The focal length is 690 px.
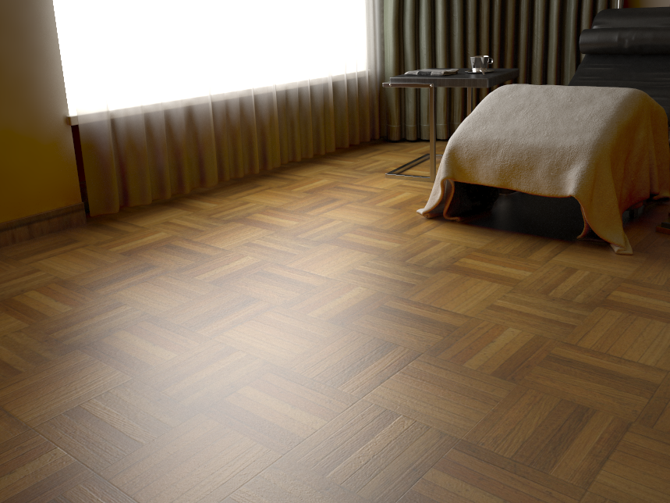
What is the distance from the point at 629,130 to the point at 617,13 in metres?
1.40

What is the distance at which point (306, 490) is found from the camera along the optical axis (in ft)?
4.35

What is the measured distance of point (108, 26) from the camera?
285cm

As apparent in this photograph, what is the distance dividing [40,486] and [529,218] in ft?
6.82

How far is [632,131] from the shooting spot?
2574 mm

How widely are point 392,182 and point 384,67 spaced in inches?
47.7

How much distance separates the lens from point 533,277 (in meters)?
2.24

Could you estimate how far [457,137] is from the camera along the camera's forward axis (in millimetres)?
2703

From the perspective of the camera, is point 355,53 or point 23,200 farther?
point 355,53

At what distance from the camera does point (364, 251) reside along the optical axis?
8.32 ft

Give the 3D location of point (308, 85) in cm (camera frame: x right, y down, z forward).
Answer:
(-15, -93, 382)

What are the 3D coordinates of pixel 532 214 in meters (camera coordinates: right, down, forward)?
(0.82, -0.16, 2.88)

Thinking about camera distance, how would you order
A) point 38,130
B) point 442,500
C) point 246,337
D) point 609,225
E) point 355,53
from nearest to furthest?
point 442,500 → point 246,337 → point 609,225 → point 38,130 → point 355,53

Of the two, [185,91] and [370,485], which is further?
[185,91]

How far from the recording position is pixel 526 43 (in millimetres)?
4374

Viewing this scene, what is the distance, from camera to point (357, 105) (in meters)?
4.19

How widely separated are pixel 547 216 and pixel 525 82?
1.94m

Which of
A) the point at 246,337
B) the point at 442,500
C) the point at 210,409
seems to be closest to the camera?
the point at 442,500

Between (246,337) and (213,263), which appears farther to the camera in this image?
(213,263)

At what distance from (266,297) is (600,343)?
0.98 m

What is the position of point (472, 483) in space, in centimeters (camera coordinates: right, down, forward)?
(26, 43, 132)

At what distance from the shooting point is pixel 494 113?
2.74m

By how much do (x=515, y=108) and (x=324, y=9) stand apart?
1.57 m
